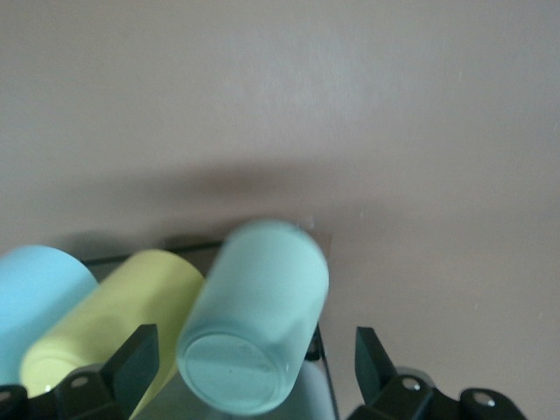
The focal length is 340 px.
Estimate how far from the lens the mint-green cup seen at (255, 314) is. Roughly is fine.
16 centimetres
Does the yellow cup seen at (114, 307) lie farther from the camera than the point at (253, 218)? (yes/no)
no
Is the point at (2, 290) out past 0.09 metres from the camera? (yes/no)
yes
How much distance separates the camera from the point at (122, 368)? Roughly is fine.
12 centimetres
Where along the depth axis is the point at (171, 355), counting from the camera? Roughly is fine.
18 centimetres
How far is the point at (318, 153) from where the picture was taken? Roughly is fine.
29 centimetres
